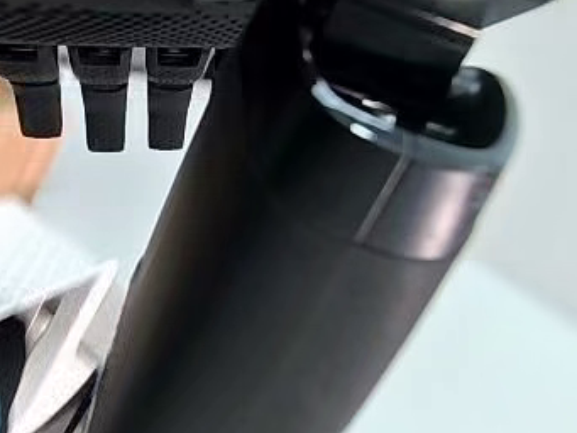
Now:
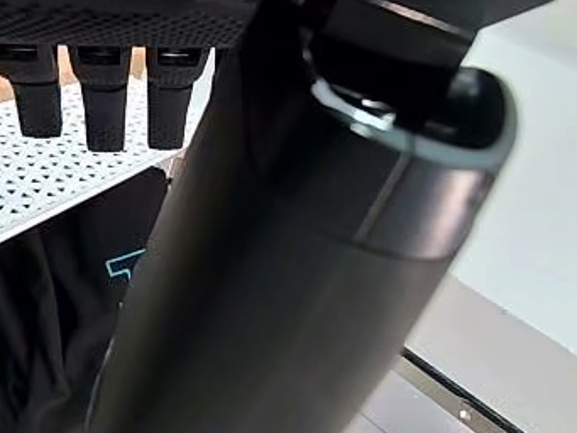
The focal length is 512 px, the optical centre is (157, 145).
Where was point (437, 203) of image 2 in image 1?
on the gripper
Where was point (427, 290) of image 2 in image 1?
on the gripper
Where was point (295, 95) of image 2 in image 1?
on the gripper
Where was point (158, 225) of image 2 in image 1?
on the gripper
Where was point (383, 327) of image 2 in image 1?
on the gripper
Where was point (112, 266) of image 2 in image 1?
out of view
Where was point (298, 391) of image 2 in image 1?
on the gripper
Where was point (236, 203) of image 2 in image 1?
on the gripper
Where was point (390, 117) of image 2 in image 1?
on the gripper
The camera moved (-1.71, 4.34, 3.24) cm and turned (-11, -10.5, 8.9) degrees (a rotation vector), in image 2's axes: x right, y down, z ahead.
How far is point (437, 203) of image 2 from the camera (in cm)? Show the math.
Match in image 1: it moves with the camera, so can't triangulate
Depth ≈ 5.4 cm
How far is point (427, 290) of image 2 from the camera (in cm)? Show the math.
Match in image 1: it moves with the camera, so can't triangulate
Depth ≈ 6.1 cm
